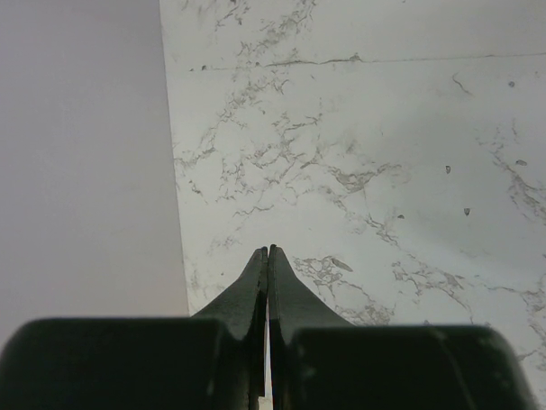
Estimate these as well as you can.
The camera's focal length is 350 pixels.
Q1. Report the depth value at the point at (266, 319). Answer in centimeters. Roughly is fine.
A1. 8 cm

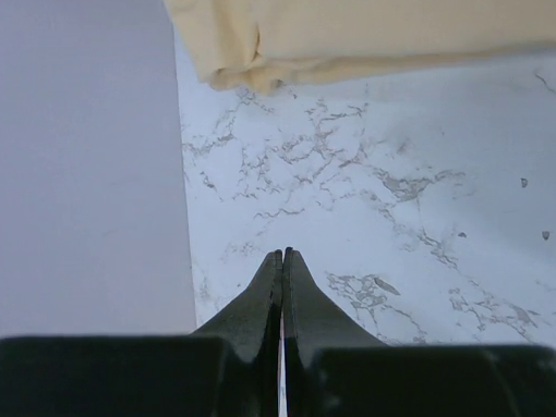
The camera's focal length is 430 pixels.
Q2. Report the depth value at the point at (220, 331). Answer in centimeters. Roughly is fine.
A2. 8 cm

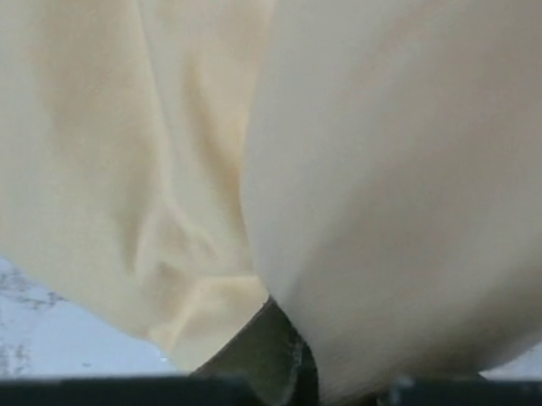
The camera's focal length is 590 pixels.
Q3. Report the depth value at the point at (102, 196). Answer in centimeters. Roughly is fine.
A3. 22 cm

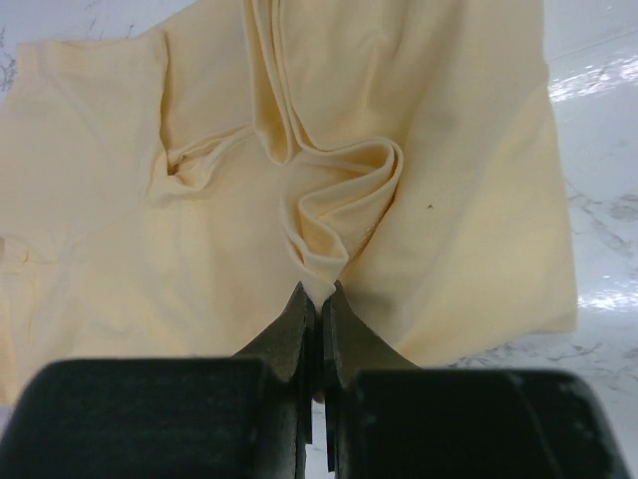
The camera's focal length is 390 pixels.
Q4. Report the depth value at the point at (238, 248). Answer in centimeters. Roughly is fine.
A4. 27 cm

